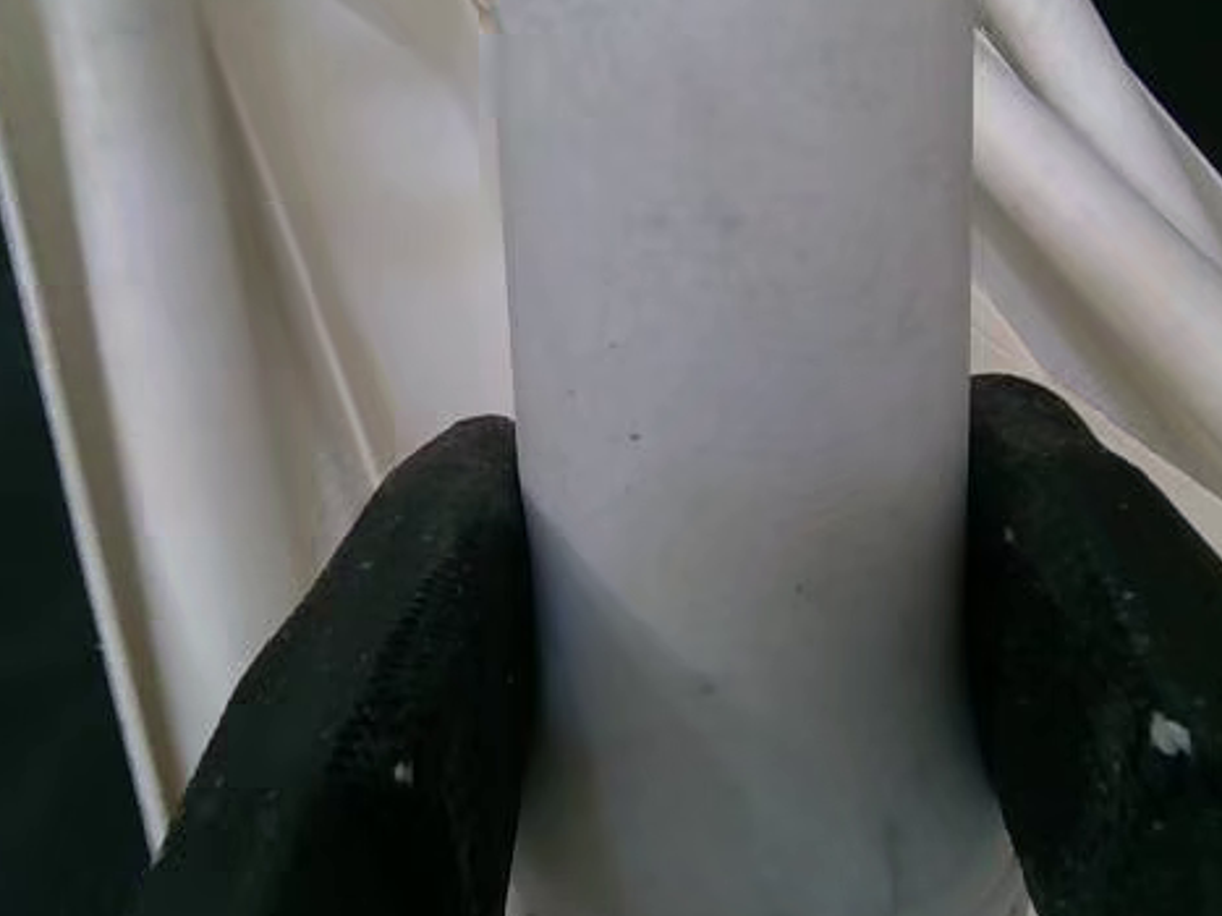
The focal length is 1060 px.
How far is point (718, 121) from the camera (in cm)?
6.6
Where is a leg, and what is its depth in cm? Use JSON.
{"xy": [726, 278], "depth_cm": 6.7}
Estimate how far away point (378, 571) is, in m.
0.069
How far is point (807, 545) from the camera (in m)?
0.070
